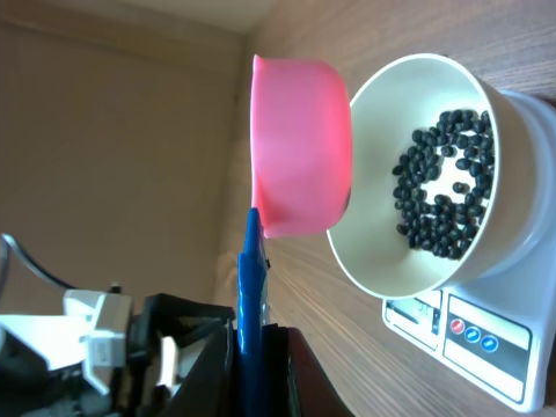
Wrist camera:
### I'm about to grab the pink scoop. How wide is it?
0.035 m

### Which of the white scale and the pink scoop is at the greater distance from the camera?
The white scale

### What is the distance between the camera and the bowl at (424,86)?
0.275 m

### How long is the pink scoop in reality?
0.064 m

